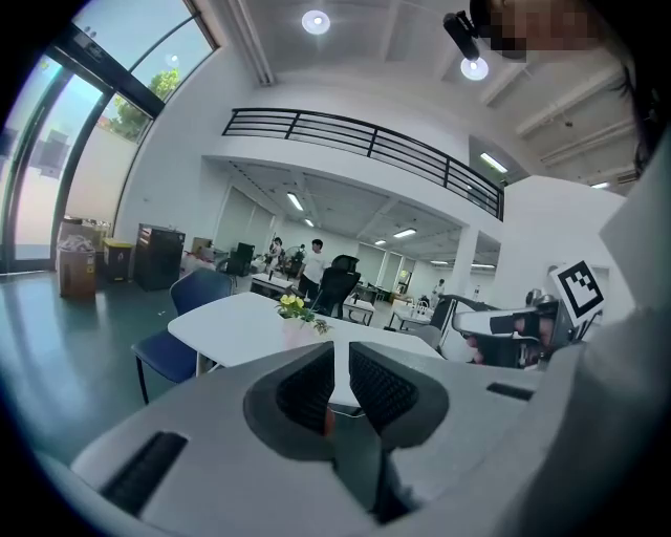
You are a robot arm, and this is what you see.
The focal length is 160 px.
distance from camera to pixel <362, 239>, in meters? Number only.
4.67
Tell me by how much pixel <375, 154> is farther from the camera than pixel <329, 283>. [meters] Number only.
0.86
The cup at <294, 329> is less than 0.3 metres from camera, true?
No.
Taking pixel <417, 331> as the closer one, how much farther is pixel <255, 198>, in meters? Number only.
3.09
How far apart are the cup at <294, 329> and pixel <375, 154> in real space, point to point, in meters? Number only.
2.91
